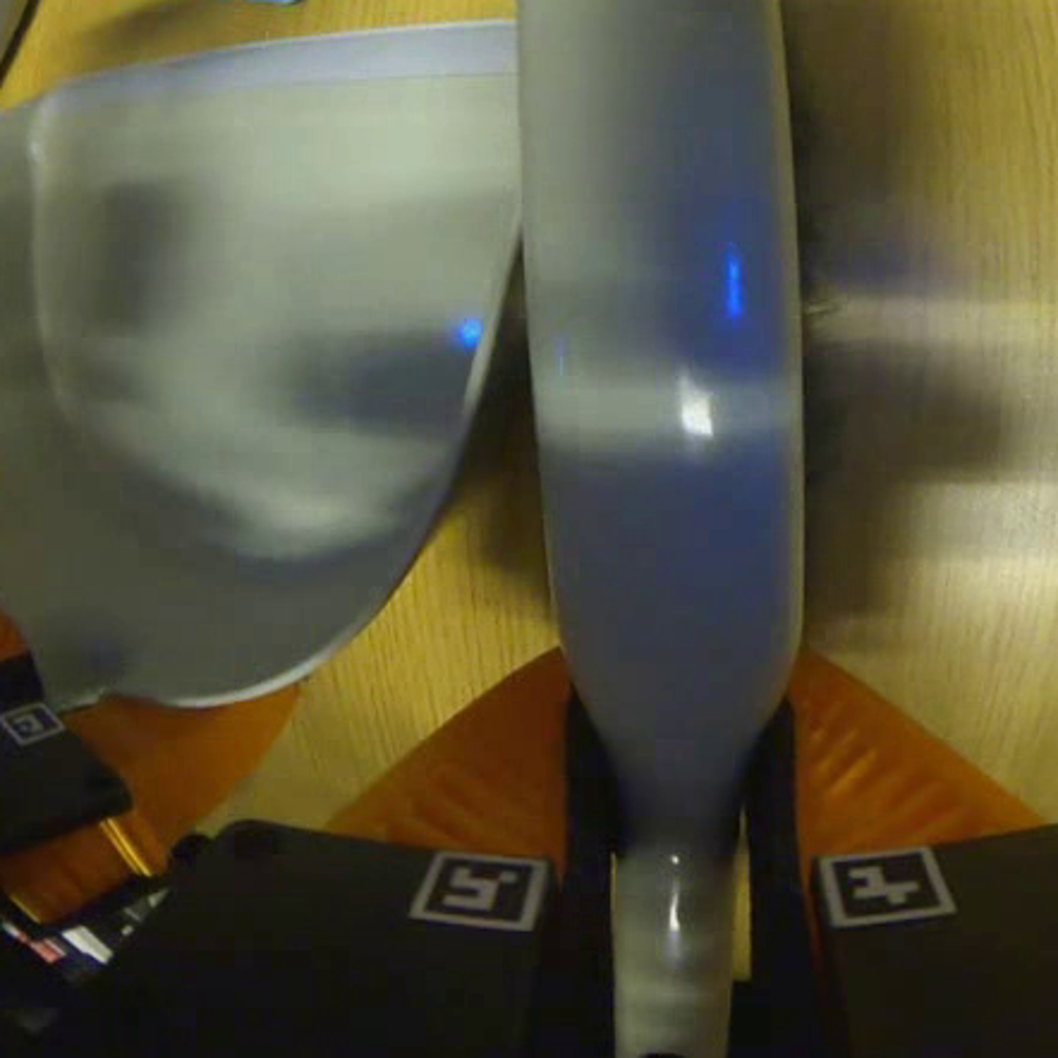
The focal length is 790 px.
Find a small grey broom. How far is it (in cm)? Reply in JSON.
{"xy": [657, 338], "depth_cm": 9.0}
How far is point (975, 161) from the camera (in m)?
0.132
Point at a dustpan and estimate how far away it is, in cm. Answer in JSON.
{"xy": [202, 365], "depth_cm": 19.0}
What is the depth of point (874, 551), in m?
0.156
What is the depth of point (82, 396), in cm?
20.6
